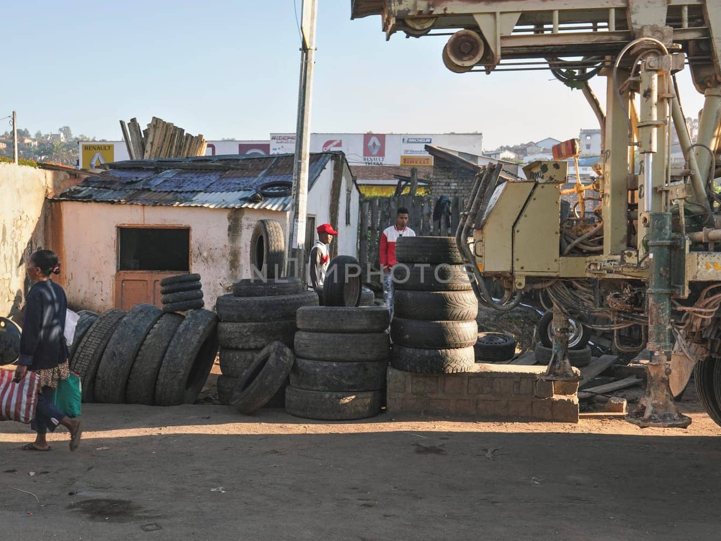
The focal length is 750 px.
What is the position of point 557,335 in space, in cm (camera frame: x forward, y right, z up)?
(743, 194, -64)

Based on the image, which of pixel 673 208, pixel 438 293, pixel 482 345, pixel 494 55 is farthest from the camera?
pixel 482 345

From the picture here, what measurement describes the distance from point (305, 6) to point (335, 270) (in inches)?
214

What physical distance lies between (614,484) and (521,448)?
114cm

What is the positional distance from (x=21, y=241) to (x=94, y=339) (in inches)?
190

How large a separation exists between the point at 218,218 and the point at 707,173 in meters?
8.87

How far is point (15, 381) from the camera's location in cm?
573

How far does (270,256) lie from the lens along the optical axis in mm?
9195

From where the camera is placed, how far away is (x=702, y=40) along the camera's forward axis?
5.86m

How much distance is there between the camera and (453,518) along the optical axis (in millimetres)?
4486

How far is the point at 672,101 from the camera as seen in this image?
18.7ft

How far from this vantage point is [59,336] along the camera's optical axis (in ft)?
19.4

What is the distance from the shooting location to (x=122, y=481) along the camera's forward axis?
16.8 feet

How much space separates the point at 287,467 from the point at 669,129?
3.69 meters

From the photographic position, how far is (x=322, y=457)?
6.06 m

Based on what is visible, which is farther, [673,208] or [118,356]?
[118,356]

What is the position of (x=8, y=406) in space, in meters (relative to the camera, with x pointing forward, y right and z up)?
(5.72, -2.70, -1.04)

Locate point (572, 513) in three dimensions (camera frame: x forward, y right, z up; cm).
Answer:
(468, 131, -150)

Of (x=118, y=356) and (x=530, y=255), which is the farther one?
(x=118, y=356)

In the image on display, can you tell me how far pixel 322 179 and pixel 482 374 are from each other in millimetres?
9347

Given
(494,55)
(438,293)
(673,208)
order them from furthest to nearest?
(438,293) > (494,55) > (673,208)

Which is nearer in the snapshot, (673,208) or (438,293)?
(673,208)

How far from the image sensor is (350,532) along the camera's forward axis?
4.16 metres
